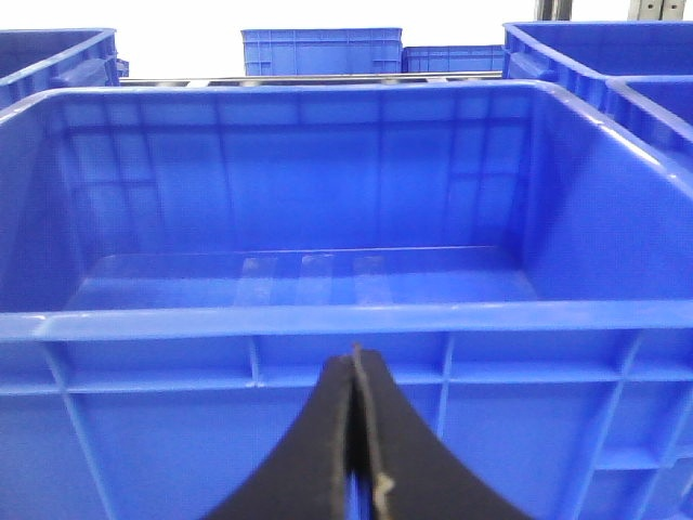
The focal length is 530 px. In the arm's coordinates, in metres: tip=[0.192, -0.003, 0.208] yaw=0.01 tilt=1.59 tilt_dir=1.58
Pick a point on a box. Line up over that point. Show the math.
Box: at (325, 322)
Going straight down, the gripper lands at: (358, 467)
Error right in the picture ≈ -0.009 m
Error up in the picture ≈ 0.060 m
Picture right, in the arm's axes = (cos(yaw), sin(yaw)) = (cos(0.01), sin(0.01)) = (1.000, 0.010)
Picture up, in the arm's axes = (-sin(yaw), cos(yaw)) = (-0.010, 1.000)
Move = error right × picture right + error up × picture up = -0.009 × (1.000, 0.010) + 0.060 × (-0.010, 1.000) = (-0.010, 0.060) m
Goal = tip + move = (0.192, -0.003) + (-0.010, 0.060) = (0.182, 0.057) m
Distance to move = √((-0.010)² + 0.060²) = 0.061 m
Lined up before moving (within 0.02 m)? 0.061 ≥ 0.02, so no
